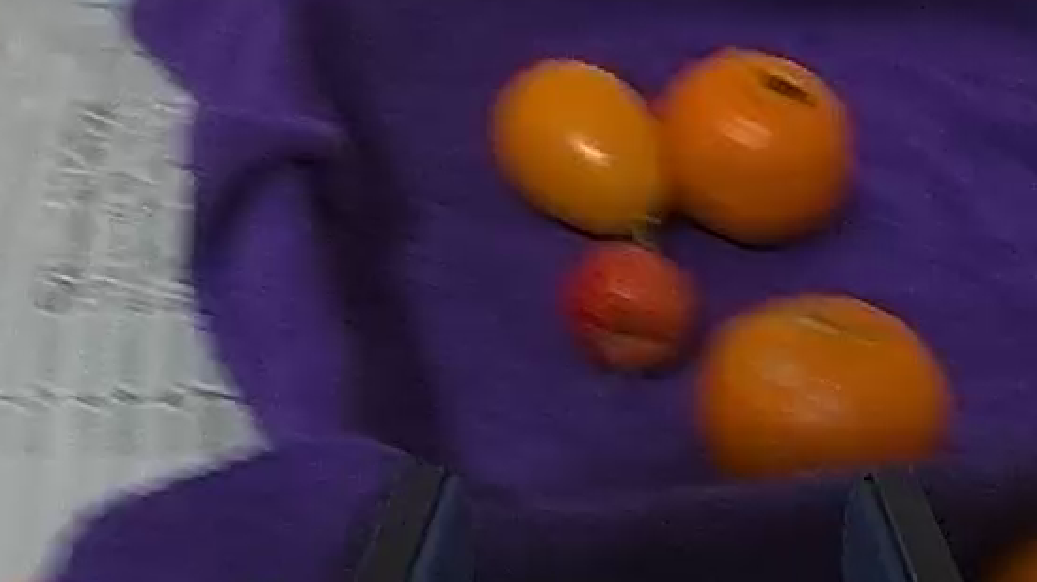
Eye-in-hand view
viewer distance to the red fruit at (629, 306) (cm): 21
